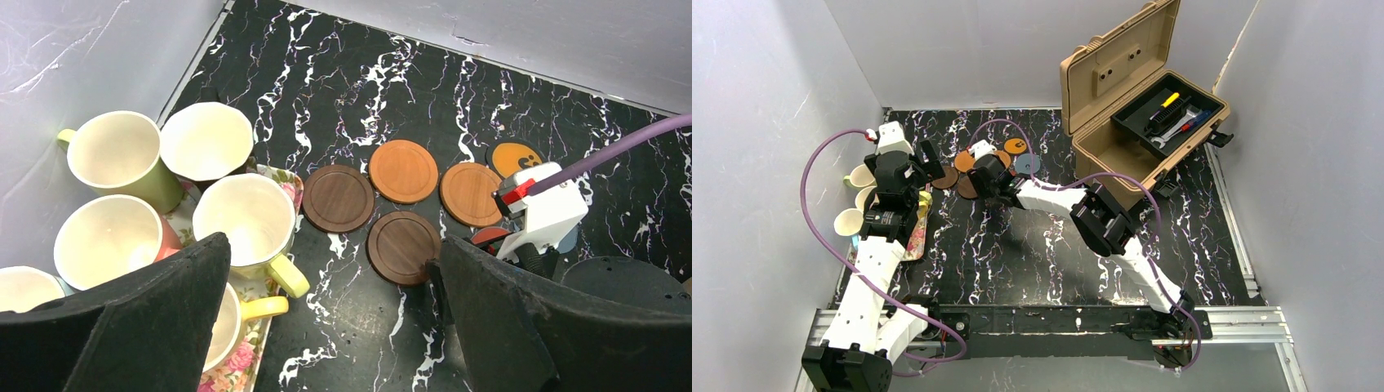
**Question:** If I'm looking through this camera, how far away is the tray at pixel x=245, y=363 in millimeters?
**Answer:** Approximately 354 mm

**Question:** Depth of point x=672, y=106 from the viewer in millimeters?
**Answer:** Approximately 553 mm

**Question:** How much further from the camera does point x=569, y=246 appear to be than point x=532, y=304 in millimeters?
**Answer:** Approximately 362 mm

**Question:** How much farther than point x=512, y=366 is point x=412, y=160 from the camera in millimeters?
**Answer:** Approximately 374 mm

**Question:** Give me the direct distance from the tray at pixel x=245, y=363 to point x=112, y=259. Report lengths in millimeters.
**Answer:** Approximately 166 mm

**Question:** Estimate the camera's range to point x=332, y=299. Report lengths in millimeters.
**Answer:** Approximately 390 mm

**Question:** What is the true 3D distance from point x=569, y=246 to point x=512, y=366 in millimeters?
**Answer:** Approximately 432 mm

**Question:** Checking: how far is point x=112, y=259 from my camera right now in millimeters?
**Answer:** Approximately 339 mm

